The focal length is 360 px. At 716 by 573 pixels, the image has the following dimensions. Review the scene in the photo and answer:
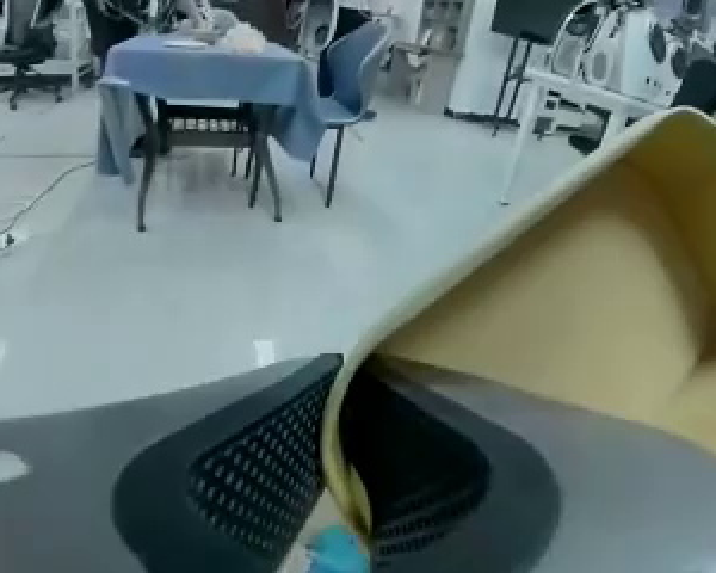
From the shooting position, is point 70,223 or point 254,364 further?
point 70,223

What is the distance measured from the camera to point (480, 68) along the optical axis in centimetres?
315.3

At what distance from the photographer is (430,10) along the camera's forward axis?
326.1cm

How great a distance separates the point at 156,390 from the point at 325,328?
478 millimetres

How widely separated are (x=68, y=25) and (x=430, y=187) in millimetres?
3707

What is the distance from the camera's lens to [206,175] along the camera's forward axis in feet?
5.255

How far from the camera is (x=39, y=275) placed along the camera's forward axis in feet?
3.063

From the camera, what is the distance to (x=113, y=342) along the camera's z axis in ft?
2.844

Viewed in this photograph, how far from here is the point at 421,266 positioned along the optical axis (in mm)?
1380

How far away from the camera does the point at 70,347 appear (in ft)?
2.676

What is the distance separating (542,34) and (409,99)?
1579 millimetres

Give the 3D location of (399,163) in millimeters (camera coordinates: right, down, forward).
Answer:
(265, -756, 2147)

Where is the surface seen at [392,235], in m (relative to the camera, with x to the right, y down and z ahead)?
(0.146, -0.211, 1.509)

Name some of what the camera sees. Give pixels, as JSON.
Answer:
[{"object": "container", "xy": [621, 299]}]

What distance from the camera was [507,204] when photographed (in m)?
1.924

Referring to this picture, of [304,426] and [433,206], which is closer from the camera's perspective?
[304,426]

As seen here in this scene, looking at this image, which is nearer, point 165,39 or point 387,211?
point 165,39

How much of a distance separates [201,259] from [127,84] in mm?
607
